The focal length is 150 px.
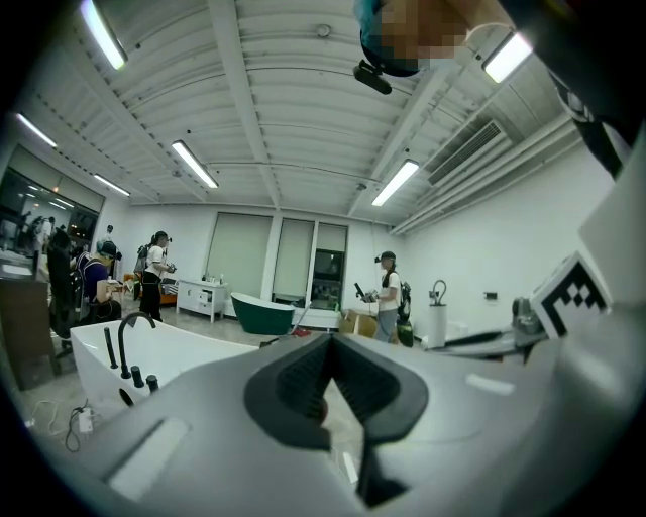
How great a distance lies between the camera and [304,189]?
9.283 ft

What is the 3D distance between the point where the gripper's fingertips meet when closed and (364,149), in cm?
228.0

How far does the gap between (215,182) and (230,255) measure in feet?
5.515

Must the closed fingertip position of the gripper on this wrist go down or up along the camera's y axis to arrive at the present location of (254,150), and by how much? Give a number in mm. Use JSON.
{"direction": "up", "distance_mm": 1459}

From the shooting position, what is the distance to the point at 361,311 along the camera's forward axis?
2500mm

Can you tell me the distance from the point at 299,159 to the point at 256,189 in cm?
135.5

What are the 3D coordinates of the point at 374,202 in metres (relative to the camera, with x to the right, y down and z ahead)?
(0.857, -0.978, 2.498)

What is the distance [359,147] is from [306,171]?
96.1cm

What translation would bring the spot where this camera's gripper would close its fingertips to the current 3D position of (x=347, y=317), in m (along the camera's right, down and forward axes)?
(0.369, 0.972, 2.396)

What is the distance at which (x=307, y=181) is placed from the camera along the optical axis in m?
2.578

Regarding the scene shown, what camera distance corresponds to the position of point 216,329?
2166 mm

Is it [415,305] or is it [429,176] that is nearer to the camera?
[429,176]

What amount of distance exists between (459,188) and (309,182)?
242.3 centimetres

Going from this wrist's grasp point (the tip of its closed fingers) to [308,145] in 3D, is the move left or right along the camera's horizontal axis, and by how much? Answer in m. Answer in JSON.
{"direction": "left", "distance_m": 0.245}

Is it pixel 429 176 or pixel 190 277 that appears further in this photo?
pixel 190 277

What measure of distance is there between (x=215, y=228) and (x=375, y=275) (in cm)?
407.0

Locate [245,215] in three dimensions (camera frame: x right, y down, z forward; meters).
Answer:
(-1.958, -1.047, 3.393)

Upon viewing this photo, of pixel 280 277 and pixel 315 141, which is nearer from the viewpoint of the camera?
pixel 315 141

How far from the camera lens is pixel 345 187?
2.671 metres

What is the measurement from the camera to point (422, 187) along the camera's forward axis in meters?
2.251

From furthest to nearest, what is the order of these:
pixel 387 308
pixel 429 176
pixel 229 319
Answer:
pixel 229 319
pixel 429 176
pixel 387 308

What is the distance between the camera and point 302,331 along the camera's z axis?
1801 millimetres

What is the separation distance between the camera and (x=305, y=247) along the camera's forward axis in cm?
350.8

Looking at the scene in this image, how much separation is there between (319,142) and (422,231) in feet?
9.020

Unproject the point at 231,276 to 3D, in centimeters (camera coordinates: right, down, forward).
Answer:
(-214.5, 40.8, 312.5)

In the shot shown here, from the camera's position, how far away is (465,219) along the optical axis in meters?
1.925

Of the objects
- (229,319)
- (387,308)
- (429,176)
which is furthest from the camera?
(229,319)
